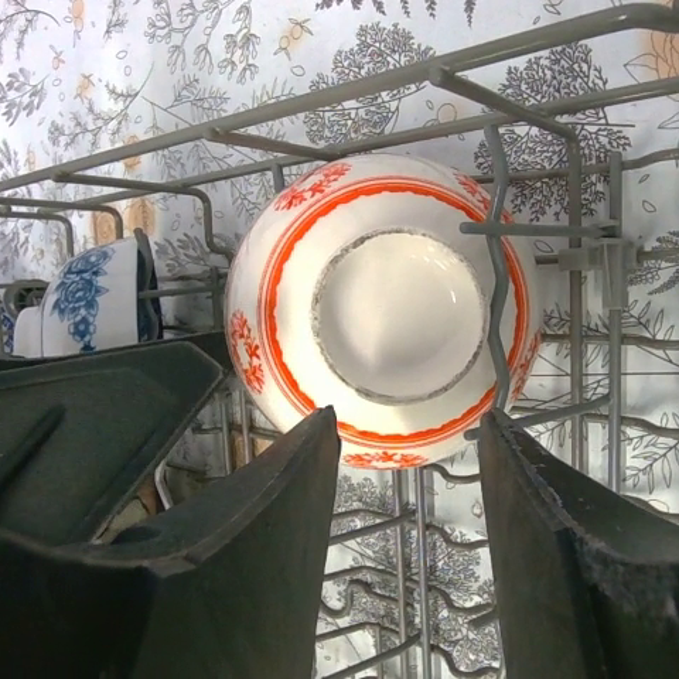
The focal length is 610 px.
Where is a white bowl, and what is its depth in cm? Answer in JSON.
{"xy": [361, 276], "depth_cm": 16.6}
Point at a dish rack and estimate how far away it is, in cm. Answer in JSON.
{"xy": [601, 251], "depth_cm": 21.3}
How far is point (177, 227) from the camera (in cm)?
35.4
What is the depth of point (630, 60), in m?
0.21
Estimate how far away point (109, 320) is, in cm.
25.5
